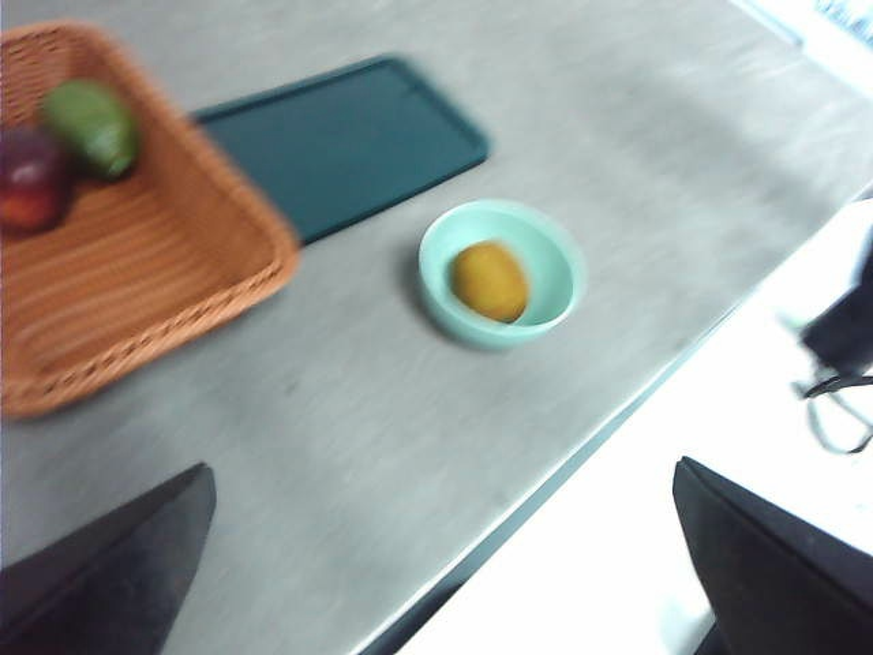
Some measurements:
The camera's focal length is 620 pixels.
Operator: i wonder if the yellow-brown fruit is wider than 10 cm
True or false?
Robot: false
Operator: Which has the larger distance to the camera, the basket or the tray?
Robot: tray
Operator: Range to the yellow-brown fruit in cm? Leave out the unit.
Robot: 45.3
